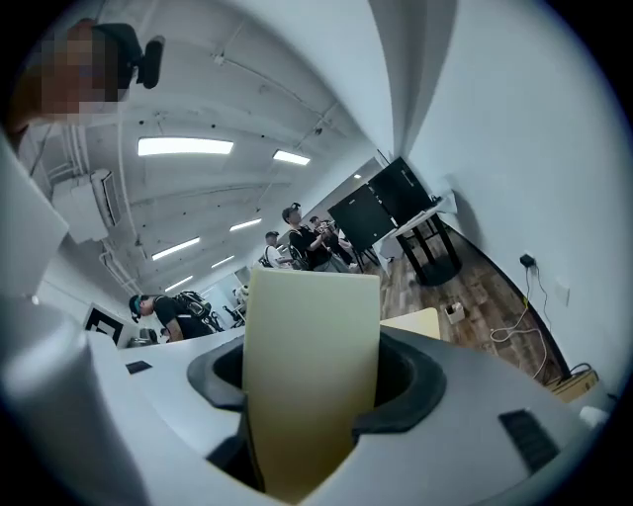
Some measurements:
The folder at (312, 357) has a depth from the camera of 6.5 centimetres.
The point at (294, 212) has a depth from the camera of 172.1 centimetres.
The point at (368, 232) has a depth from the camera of 119.9 centimetres.
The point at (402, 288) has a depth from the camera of 161.9 centimetres.
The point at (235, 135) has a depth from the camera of 204.2 centimetres.
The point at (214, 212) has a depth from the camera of 377.4 centimetres.
